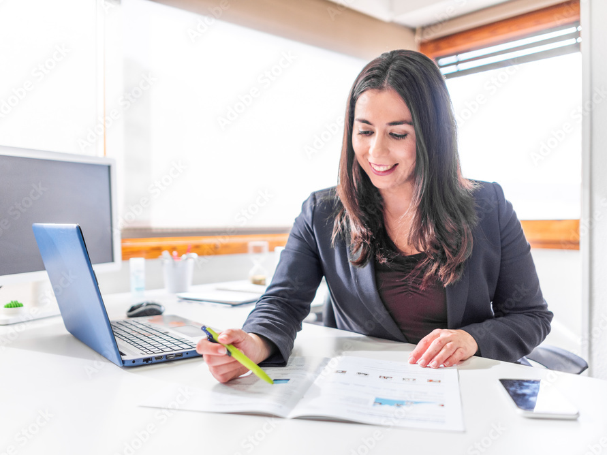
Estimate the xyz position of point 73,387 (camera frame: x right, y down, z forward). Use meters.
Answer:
(-0.39, 0.27, 0.79)

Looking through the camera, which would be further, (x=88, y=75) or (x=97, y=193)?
(x=88, y=75)

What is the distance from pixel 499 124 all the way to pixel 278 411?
2.35 m

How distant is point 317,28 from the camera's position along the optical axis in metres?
2.59

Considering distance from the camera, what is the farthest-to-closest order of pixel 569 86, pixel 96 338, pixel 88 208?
pixel 569 86 → pixel 88 208 → pixel 96 338

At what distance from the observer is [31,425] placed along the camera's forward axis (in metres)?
0.65

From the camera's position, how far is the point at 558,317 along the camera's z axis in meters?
2.34

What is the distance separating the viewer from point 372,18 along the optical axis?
2.84 m

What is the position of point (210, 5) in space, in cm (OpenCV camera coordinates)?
(-43, -103, 216)

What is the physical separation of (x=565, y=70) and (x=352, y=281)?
6.04 ft

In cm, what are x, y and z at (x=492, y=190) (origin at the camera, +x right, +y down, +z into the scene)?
(53, -10, 133)

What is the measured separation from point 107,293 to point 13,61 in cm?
90

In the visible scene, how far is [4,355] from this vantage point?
100 cm

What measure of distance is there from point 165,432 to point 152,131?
160cm

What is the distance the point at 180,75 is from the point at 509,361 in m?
1.74

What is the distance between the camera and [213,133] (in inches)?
86.6

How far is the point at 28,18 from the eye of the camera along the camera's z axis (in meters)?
1.67

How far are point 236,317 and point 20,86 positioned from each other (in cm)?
113

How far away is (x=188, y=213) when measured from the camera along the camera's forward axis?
2123mm

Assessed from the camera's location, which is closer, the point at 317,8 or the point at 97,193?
the point at 97,193

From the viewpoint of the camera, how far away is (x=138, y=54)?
195cm

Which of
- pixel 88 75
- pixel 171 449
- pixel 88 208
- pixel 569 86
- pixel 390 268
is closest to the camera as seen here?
pixel 171 449

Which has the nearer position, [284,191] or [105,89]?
[105,89]
